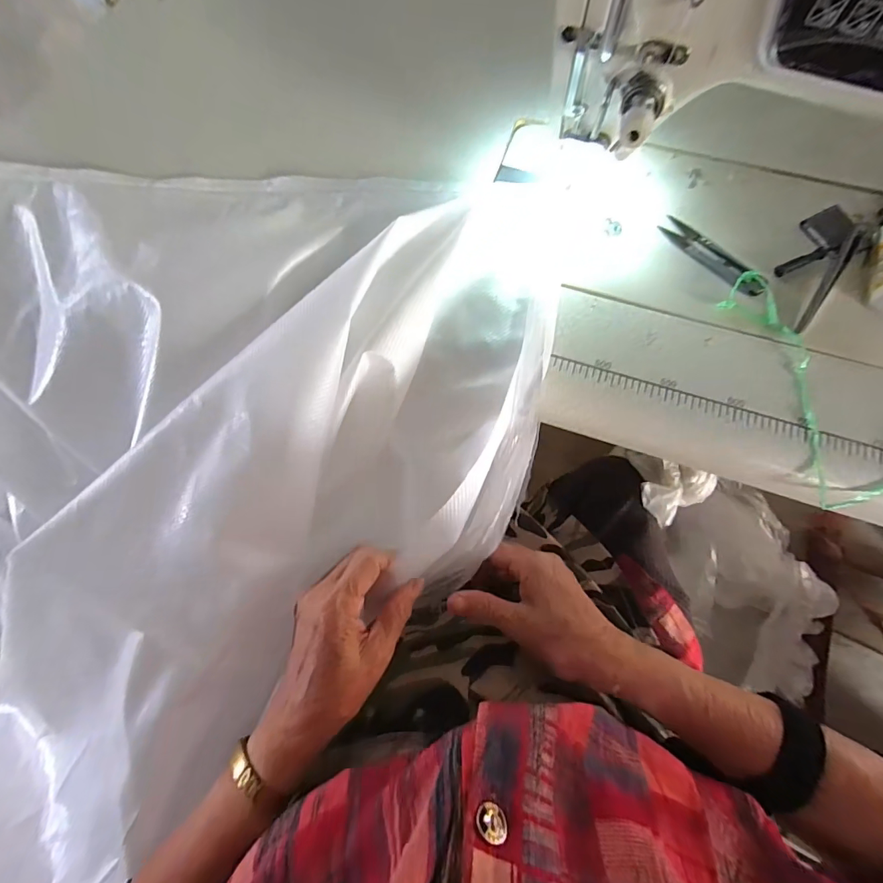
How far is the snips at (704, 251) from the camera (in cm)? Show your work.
Opposite edges: (660, 225), (759, 295)
Real size ≈ 10.1 cm
Apparent size = √((759 − 660)² + (295 − 225)²) = 121 px
Focal length ≈ 430 px
Distance from the camera = focal length × real size / apparent size = 430 × 10.1 / 121 = 35.9 cm
